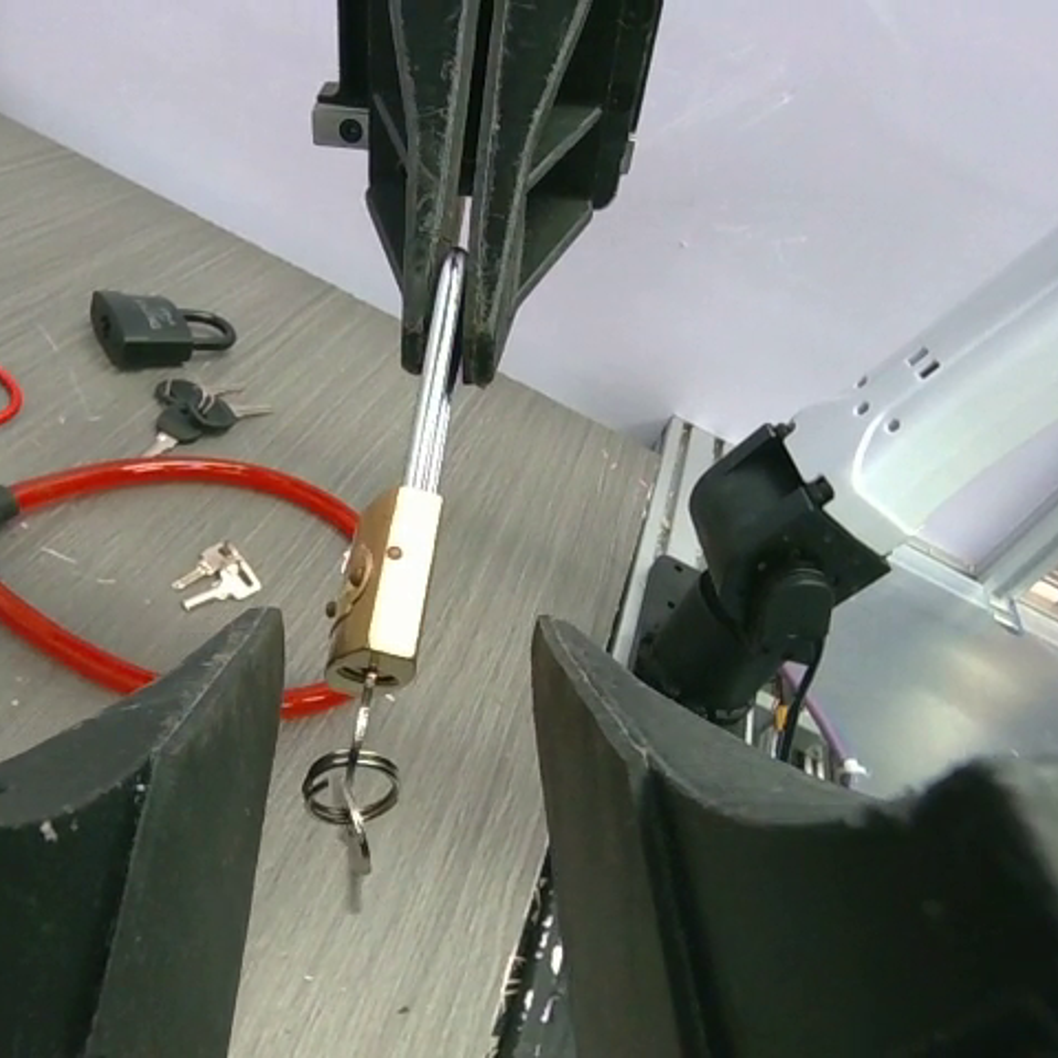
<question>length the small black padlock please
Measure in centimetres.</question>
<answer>~9.1 cm.</answer>
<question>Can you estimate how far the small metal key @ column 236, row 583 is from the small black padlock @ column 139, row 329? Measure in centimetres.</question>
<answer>~19.1 cm.</answer>
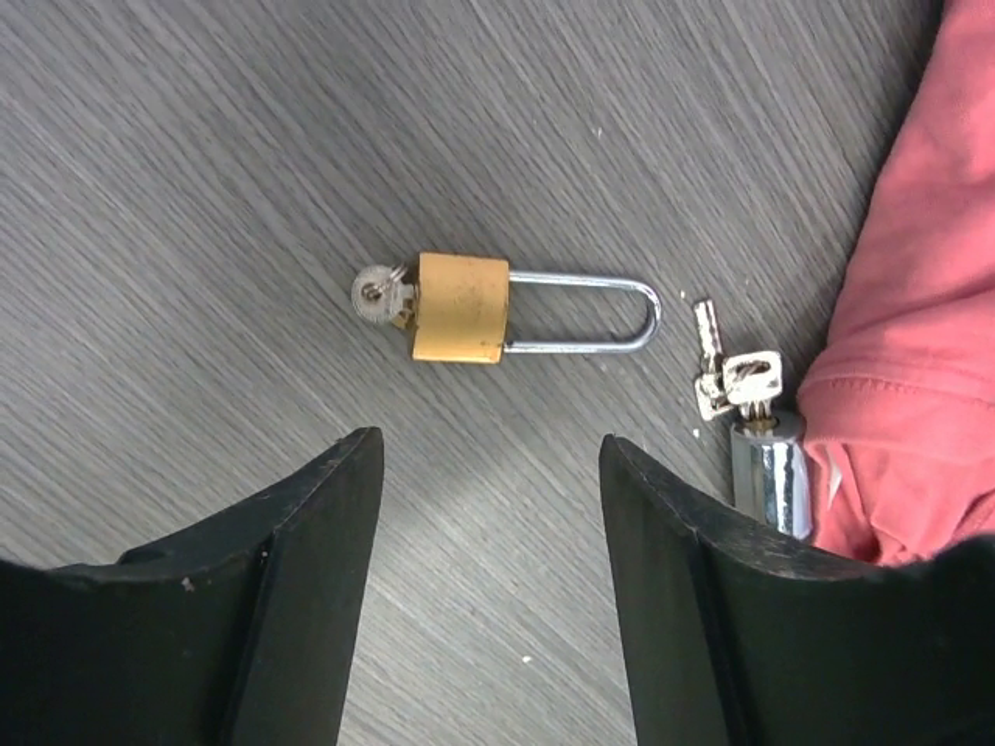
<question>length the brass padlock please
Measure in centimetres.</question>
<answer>~9.4 cm.</answer>
